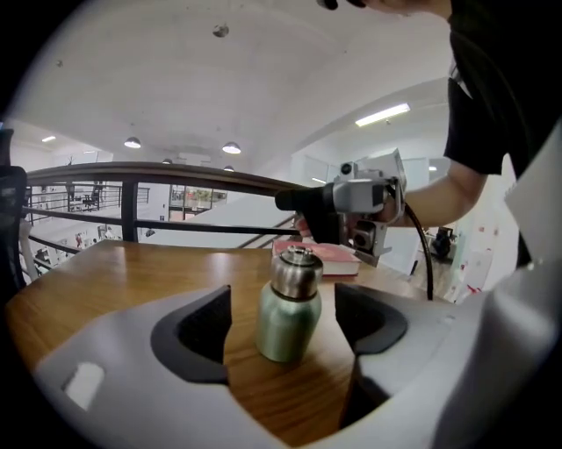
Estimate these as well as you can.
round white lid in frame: No
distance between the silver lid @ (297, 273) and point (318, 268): 2.1 cm
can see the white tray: No
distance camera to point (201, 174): 42.4 cm
